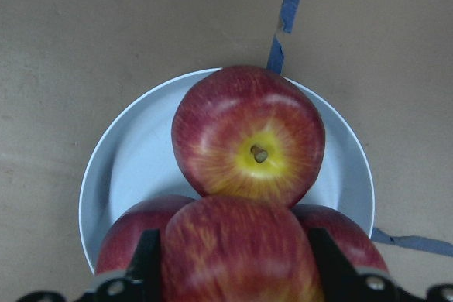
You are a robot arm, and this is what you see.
### The apple seen at (248, 135) - up or down from the gripper axis in the wrist image?
up

### Give the two-axis move, ignoring depth, that centers the gripper on the plate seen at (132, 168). Use inches.
2.4 left / 0.7 up

### how far do I still have to push forward to be even with the plate
Use inches. Leave out the unit.
2.8

### The apple seen at (248, 135), left or right of the fingertips, and how much, in inches?
0.3 right

### Quick check: fingertips to the apple seen at (248, 135), along the approach axis, how far, in inches? Leave out the unit.
0.2

